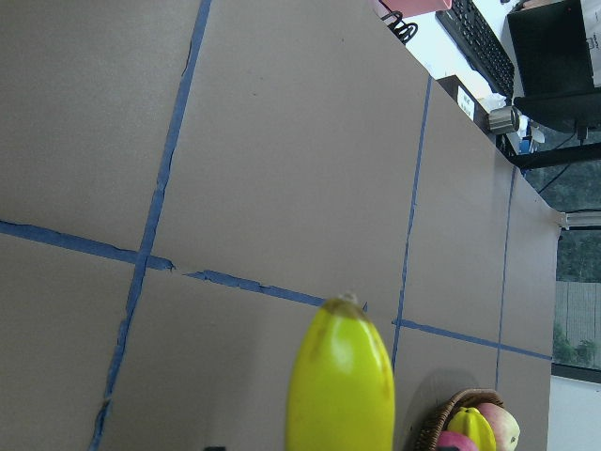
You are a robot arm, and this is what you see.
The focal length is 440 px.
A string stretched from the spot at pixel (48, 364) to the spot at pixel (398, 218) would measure 47 cm.
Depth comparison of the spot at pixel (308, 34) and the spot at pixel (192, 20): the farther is the spot at pixel (308, 34).
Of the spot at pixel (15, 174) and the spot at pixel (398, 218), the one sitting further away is the spot at pixel (398, 218).
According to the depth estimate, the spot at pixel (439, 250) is 72 cm from the camera.
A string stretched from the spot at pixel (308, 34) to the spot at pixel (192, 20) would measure 16 cm.
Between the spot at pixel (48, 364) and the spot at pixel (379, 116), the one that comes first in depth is the spot at pixel (48, 364).
